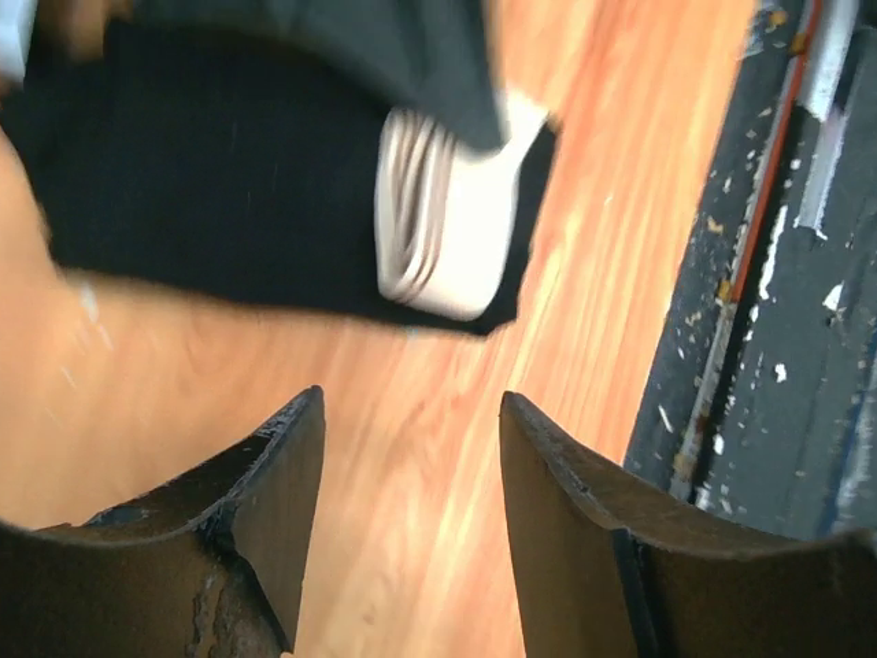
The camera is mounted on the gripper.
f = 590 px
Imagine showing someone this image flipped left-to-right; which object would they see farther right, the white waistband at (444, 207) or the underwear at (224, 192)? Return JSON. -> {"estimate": "the underwear"}
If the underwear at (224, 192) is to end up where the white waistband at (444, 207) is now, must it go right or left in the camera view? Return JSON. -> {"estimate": "right"}
